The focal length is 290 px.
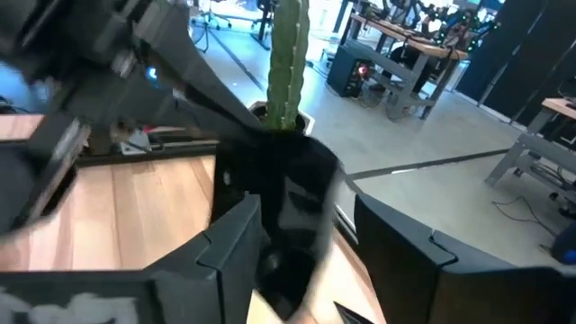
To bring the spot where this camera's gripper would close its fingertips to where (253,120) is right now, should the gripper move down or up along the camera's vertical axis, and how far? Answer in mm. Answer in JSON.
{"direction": "up", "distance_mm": 40}

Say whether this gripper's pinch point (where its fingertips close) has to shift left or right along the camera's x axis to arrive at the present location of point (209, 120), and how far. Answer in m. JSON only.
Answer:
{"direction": "left", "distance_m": 0.049}

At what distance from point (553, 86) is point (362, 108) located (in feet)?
8.43

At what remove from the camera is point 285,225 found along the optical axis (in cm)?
15.7

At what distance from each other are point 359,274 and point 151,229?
334 millimetres

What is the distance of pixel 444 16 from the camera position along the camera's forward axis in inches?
123.81

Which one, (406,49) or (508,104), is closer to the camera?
(406,49)

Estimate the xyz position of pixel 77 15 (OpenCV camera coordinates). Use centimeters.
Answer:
(-8.3, -5.8, 11.6)

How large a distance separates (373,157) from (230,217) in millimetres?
2608

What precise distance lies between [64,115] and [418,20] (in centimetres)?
390.9

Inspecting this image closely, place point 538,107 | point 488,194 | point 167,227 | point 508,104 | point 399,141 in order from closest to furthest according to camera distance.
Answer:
point 167,227 < point 488,194 < point 399,141 < point 538,107 < point 508,104

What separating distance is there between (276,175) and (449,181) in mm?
2784

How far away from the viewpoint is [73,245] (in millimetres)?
396

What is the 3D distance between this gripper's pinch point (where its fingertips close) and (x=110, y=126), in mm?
92

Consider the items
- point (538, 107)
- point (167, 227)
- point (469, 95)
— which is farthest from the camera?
point (469, 95)

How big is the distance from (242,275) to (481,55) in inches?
215.68

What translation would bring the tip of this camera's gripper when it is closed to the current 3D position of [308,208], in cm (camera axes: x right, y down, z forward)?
(0.1, 0.6, 4.3)

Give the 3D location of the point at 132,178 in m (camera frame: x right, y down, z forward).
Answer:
(-0.273, 0.033, 0.521)

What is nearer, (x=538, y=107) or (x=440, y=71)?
(x=440, y=71)

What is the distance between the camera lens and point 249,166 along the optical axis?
16.6 cm

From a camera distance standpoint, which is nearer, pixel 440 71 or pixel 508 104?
pixel 440 71

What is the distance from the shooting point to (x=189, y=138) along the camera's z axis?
632mm

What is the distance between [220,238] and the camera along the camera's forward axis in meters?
0.07

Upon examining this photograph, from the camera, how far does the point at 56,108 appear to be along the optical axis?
4.75 inches

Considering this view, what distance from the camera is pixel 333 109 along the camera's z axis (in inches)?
126.25

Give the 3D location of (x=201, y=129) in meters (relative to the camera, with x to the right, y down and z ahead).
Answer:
(-0.042, -0.015, 0.147)

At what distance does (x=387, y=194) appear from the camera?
216.9cm
